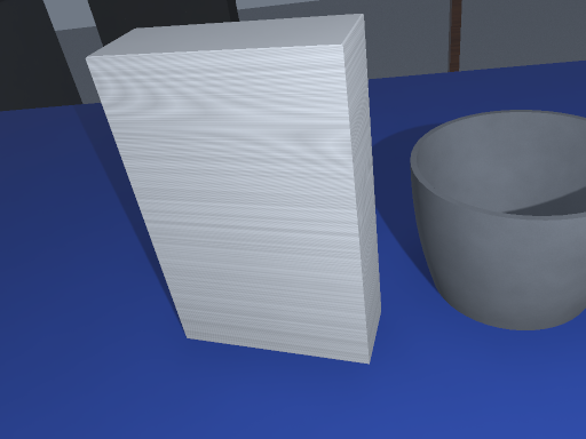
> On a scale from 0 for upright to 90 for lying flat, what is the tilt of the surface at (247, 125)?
0 degrees
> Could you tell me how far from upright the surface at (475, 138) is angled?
3 degrees
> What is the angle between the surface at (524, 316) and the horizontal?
76 degrees
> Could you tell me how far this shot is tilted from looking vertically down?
56 degrees
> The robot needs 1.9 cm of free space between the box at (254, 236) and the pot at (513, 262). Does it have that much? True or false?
True
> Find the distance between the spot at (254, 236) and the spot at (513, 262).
14.9 cm
